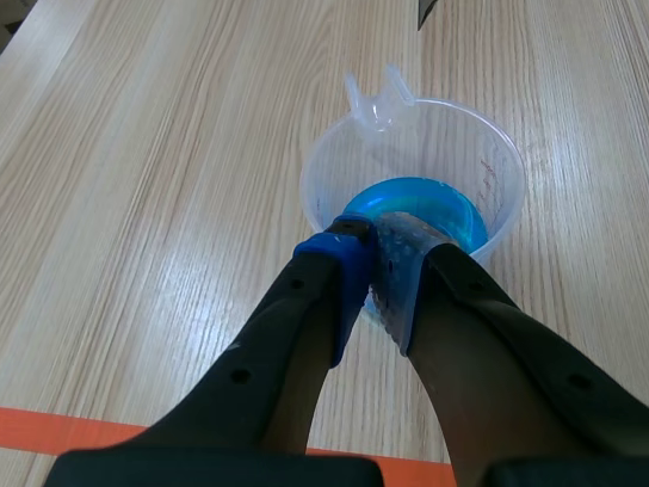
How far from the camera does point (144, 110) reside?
374 mm

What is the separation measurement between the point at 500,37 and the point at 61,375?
0.380 m

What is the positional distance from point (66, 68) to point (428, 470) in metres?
0.436

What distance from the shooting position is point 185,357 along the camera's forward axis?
0.263 m

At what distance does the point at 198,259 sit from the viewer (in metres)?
0.295

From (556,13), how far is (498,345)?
1.240 feet

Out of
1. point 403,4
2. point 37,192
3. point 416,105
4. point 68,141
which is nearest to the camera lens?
point 416,105

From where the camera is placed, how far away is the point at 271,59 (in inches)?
15.09

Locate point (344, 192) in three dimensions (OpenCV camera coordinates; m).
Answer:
(0.010, -0.026, 0.243)

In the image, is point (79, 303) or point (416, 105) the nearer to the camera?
point (416, 105)

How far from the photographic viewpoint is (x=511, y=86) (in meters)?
0.330

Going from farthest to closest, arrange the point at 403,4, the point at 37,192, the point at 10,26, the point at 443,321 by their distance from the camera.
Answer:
the point at 10,26
the point at 403,4
the point at 37,192
the point at 443,321

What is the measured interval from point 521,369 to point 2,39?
250.5 cm

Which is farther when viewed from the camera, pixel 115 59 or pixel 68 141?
pixel 115 59

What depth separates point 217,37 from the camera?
1.343 feet

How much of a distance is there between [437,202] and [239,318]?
129 mm

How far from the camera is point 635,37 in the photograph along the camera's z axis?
33.5cm

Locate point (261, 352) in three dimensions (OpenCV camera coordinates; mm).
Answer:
(-10, 17, 73)

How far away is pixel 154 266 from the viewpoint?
0.297m

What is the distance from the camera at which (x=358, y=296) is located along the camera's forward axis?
0.120 meters

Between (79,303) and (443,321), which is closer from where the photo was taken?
(443,321)

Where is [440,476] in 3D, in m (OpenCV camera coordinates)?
(0.053, 0.107, 0.214)

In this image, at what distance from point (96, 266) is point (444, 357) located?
271mm
